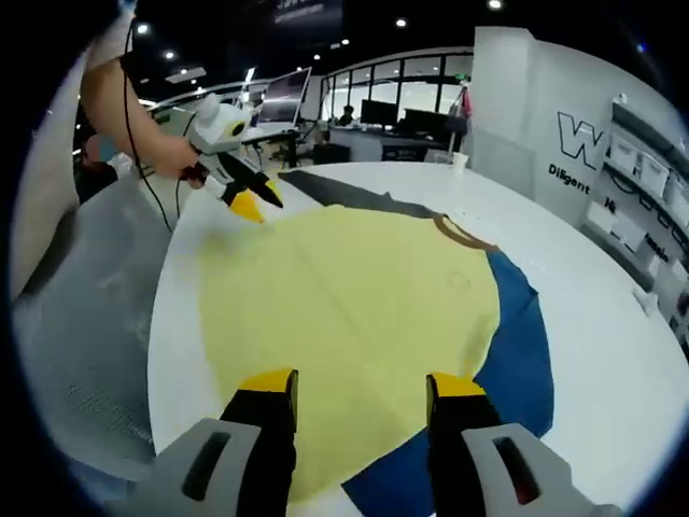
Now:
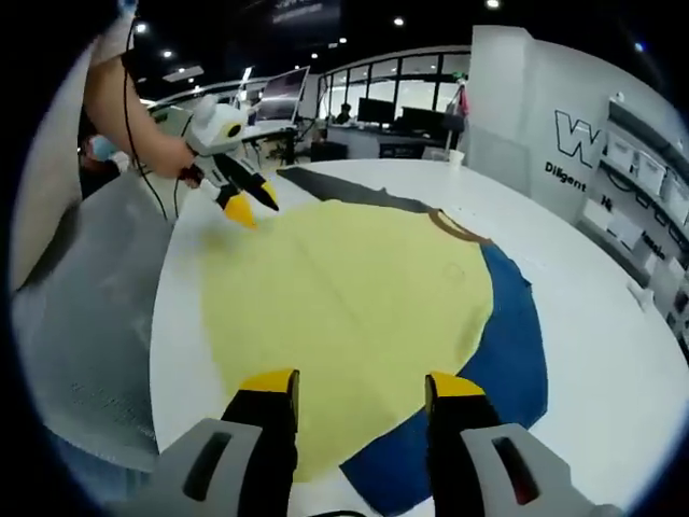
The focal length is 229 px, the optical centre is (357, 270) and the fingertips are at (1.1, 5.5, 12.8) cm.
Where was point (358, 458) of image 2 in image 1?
[361, 477]
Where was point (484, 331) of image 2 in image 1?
[492, 343]
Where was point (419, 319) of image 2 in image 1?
[424, 330]
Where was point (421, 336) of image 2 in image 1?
[426, 348]
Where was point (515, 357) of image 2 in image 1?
[521, 368]
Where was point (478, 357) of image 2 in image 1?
[484, 369]
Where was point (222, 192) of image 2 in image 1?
[228, 189]
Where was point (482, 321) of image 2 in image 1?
[489, 333]
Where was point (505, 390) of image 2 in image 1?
[511, 403]
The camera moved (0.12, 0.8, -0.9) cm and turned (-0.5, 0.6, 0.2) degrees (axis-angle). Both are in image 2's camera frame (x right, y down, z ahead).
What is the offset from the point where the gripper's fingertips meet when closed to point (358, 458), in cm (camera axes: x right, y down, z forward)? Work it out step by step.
In image 1: (361, 477)
Lens distortion: too large to triangulate
Estimated depth ~ 11.6 cm
Right of the camera ~ 0.1 cm
Down from the camera ~ 12.8 cm
Offset = (right, down, depth) - fingertips = (0.1, 12.8, 11.6) - (1.1, 5.5, 12.8) = (-1.0, 7.3, -1.2) cm
Between the fingers? no
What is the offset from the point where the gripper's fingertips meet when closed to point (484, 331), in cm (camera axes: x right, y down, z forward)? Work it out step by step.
In image 1: (492, 343)
Lens distortion: too large to triangulate
Estimated depth ~ 20.2 cm
Right of the camera ~ 13.1 cm
Down from the camera ~ 6.3 cm
Offset = (right, down, depth) - fingertips = (13.1, 6.3, 20.2) - (1.1, 5.5, 12.8) = (12.0, 0.8, 7.4) cm
Between the fingers? no
